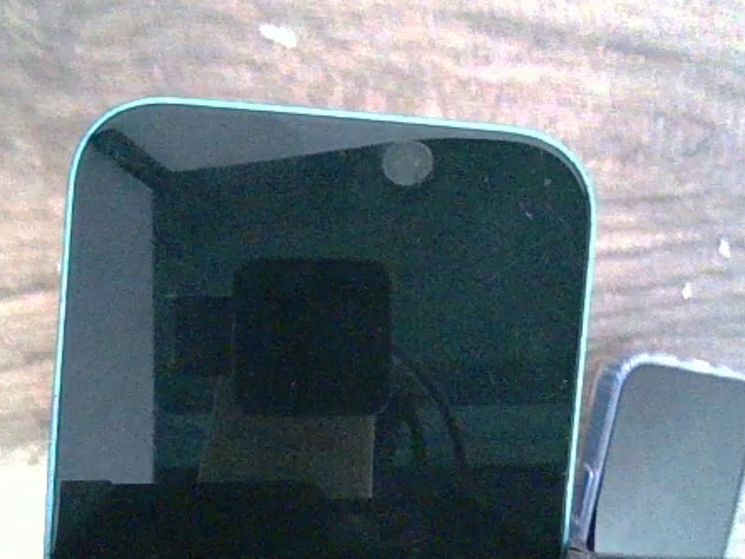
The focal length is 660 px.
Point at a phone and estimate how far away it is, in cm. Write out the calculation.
Location: (323, 308)
Edge pixels: (54, 421), (572, 457)
Size in pixels = sqrt((572 - 54)**2 + (457 - 421)**2) = 519 px
True size ~ 7.1 cm
Distance from the camera = focal length * true size / size in pixels = 660 * 7.1 / 519 = 9.0 cm
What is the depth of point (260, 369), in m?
0.089
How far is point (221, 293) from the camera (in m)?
0.089
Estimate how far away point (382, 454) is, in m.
0.090
